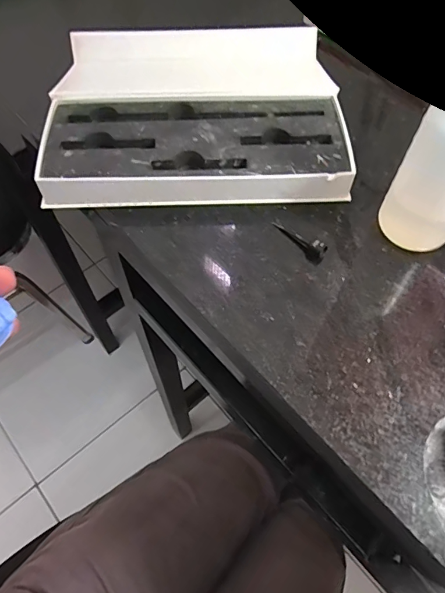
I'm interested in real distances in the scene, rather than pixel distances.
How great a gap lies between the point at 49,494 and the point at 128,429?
20.8 cm

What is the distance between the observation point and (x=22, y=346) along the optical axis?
3.478ft

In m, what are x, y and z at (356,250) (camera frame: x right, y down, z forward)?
(0.088, -0.030, 0.281)

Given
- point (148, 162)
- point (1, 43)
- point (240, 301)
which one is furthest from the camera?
point (1, 43)

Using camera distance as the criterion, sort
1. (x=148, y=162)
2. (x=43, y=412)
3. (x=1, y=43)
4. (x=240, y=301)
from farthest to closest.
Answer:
(x=43, y=412), (x=1, y=43), (x=148, y=162), (x=240, y=301)

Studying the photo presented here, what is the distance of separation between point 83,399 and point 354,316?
35.45 inches

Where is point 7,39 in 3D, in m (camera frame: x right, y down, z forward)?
(-0.348, -0.417, 0.693)

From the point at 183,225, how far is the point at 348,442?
0.557 ft

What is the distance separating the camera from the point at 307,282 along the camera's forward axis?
0.270m

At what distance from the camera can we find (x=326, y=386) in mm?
235

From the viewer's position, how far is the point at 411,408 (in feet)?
0.751

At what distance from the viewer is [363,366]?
0.241 m

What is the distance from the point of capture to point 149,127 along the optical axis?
0.307m

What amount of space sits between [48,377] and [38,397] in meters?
0.053

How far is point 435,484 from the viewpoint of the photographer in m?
0.210

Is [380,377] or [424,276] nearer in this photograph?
[380,377]

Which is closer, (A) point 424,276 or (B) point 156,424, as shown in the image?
(A) point 424,276

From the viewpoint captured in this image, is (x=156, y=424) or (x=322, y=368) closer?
(x=322, y=368)

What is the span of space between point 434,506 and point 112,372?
92.4cm

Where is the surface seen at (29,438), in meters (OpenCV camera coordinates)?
(-0.440, 0.323, 0.973)

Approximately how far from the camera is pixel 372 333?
251mm

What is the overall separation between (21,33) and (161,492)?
745mm

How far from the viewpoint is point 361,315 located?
25.7 cm
